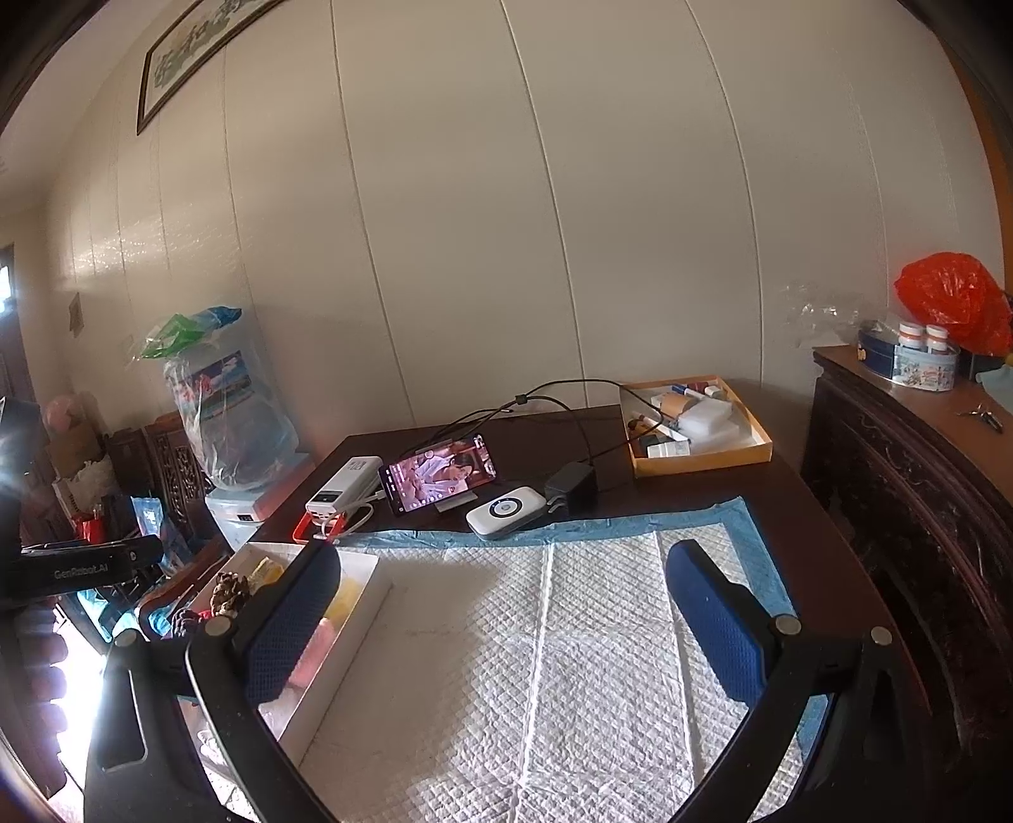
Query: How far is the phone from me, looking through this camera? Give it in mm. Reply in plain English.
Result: I'd say 548 mm.
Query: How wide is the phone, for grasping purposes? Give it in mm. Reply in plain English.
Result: Somewhere near 74 mm.
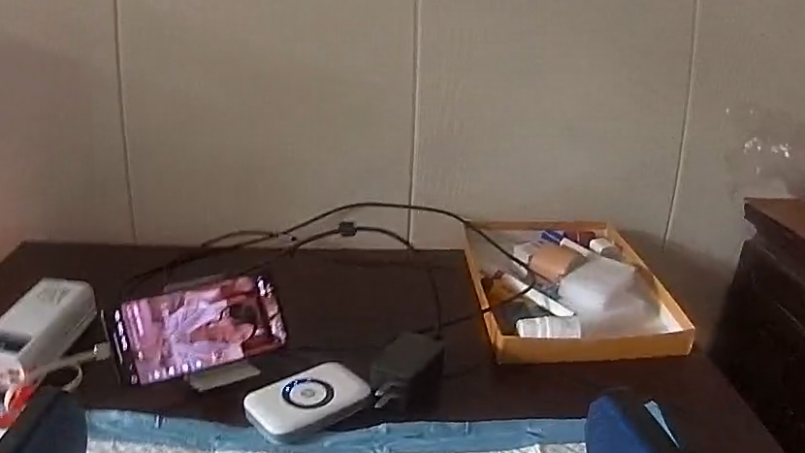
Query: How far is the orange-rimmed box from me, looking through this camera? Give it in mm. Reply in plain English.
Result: I'd say 510 mm.
